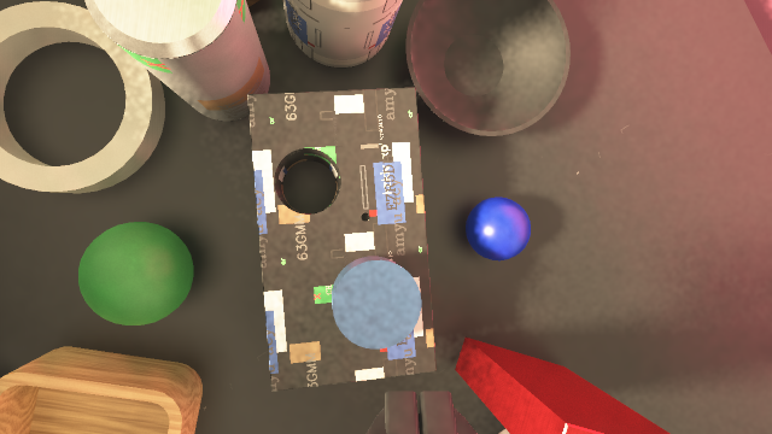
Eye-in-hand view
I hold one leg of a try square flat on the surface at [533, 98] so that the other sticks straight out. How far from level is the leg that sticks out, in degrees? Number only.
40
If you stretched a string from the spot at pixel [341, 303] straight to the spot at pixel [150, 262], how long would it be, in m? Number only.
0.10
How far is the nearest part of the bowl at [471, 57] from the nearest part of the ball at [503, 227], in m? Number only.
0.04
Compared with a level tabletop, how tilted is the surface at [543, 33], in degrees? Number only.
52
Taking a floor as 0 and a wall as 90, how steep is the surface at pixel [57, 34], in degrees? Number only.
90
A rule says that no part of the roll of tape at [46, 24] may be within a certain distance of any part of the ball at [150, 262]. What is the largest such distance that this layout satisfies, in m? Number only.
0.03
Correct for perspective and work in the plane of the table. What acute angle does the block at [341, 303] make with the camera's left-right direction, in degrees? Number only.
86
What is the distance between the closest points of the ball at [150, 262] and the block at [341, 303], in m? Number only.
0.04
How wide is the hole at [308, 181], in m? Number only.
0.03
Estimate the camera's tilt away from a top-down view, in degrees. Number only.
8
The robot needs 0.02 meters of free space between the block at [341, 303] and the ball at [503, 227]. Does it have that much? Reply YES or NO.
YES
